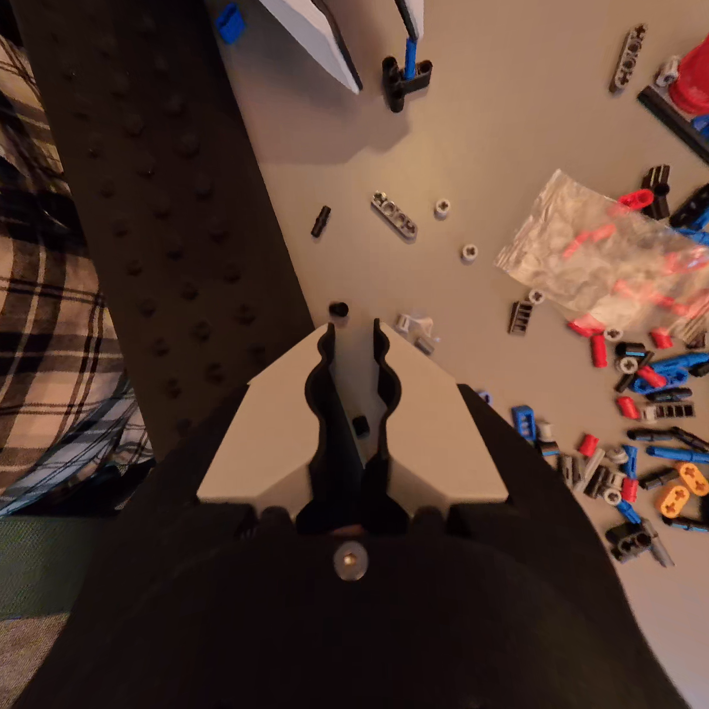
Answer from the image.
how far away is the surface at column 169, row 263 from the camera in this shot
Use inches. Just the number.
5.8
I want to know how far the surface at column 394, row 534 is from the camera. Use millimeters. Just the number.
153
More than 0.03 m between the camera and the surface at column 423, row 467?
Yep.
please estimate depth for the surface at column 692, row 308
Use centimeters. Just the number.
13.5
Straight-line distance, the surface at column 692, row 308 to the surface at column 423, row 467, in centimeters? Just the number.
16.0
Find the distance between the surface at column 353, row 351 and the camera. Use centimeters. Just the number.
15.9
